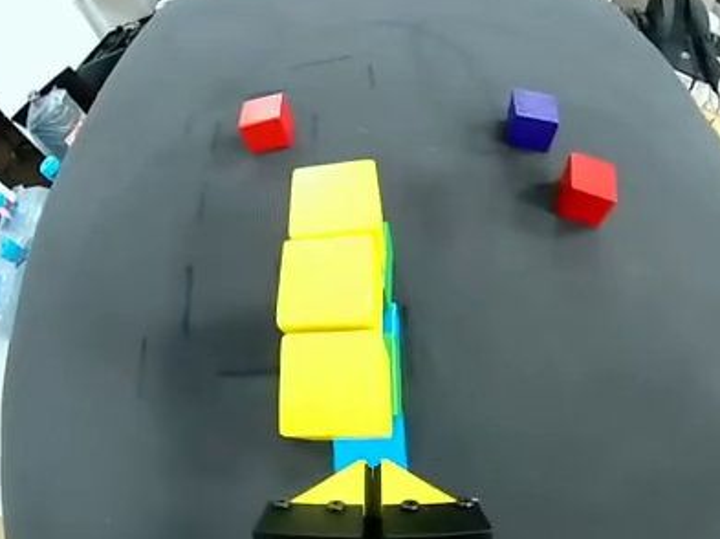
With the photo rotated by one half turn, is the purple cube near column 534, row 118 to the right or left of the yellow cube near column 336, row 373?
left
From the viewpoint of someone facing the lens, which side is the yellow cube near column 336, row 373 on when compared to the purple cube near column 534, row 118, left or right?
right
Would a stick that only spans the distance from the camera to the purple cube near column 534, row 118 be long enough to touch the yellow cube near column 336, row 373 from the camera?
yes
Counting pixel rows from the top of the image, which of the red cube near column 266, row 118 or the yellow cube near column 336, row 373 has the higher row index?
the yellow cube
